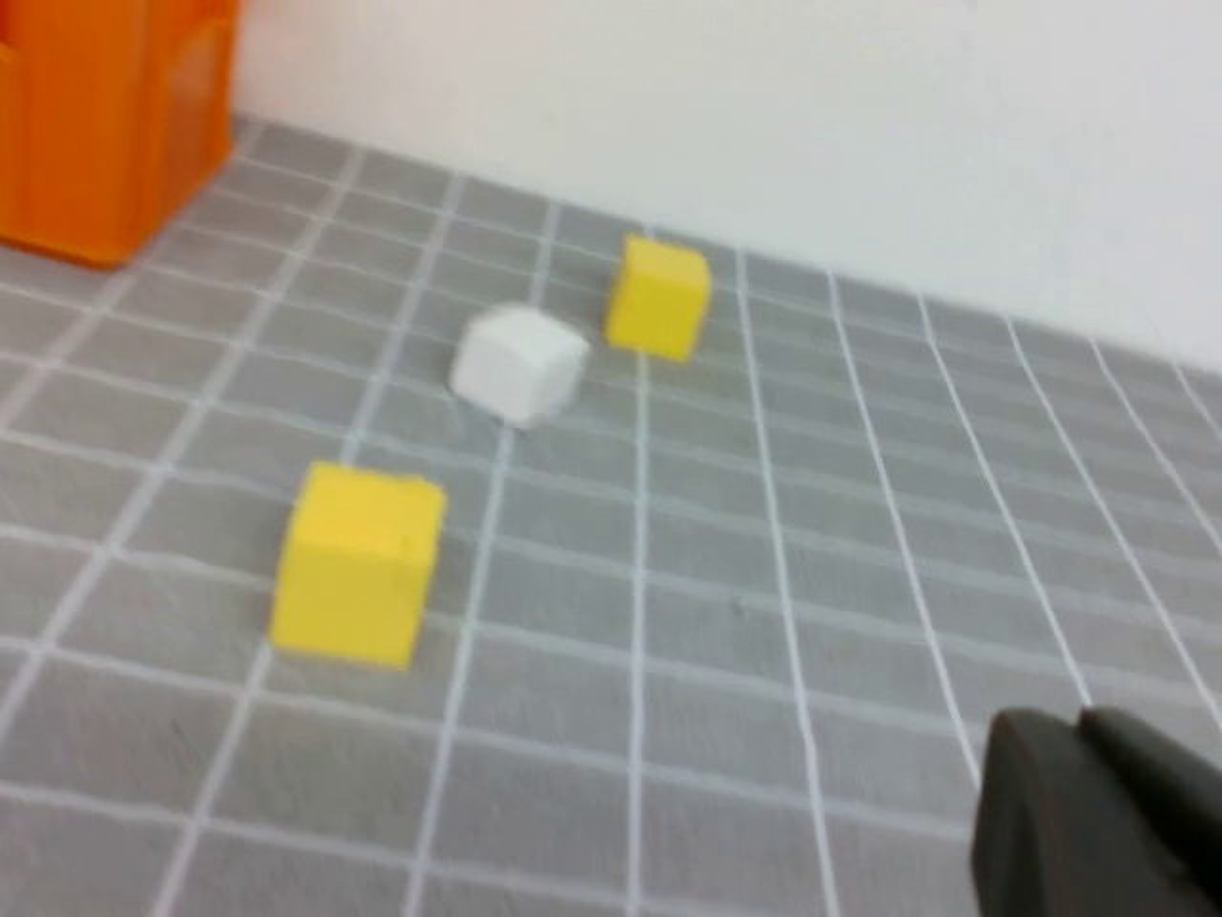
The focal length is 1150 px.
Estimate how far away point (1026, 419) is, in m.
0.529
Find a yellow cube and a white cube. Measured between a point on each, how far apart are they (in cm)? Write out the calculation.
Yellow cube: pixel (358, 558), depth: about 28.0 cm
White cube: pixel (520, 363), depth: about 39.7 cm
Gap across the image: about 6.7 cm
Depth gap = 39.7 - 28.0 = 11.7 cm
Total distance = sqrt(gap across the image^2 + depth gap^2) = sqrt(6.7^2 + 11.7^2) = 13.5 cm
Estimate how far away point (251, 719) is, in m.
0.276
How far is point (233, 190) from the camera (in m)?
0.501
